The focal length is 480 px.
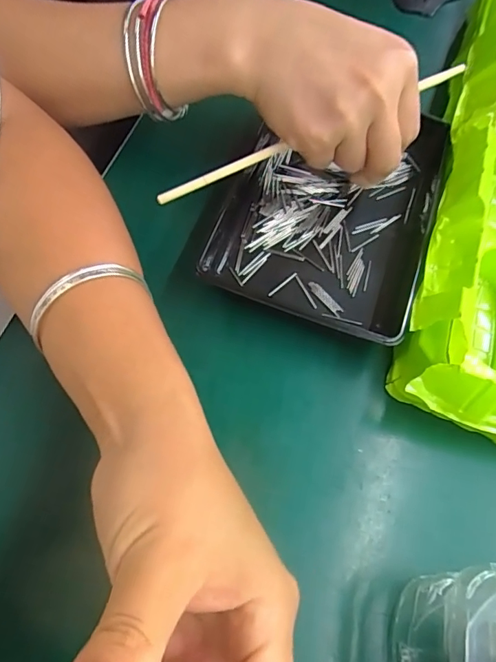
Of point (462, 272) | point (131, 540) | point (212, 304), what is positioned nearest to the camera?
point (131, 540)

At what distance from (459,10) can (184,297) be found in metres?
0.396

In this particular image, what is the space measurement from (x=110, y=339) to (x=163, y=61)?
171 mm

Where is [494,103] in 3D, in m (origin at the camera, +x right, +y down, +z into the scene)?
(0.154, -0.142, 0.308)

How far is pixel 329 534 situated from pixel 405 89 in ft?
0.783

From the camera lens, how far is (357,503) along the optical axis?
0.243 m

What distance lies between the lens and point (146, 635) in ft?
0.387

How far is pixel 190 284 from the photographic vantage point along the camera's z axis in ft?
0.962

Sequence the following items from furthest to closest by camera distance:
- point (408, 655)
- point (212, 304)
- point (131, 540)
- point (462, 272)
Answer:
point (212, 304) → point (462, 272) → point (408, 655) → point (131, 540)

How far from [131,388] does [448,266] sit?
0.607 feet

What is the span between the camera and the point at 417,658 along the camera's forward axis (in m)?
0.203

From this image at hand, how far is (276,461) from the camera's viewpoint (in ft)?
0.822

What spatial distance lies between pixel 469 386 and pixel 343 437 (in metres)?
0.070

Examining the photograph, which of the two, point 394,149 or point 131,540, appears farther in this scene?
point 394,149

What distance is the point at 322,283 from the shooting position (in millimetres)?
300

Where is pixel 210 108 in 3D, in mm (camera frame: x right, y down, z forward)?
(-23, -138, 305)

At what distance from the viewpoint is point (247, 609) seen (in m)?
0.141

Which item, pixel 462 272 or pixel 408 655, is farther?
pixel 462 272

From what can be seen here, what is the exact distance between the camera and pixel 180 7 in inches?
10.47

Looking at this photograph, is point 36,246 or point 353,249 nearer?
point 36,246

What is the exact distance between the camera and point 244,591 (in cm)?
14.3

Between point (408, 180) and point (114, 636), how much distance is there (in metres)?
0.331

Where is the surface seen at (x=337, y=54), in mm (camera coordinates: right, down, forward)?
(47, -145, 259)
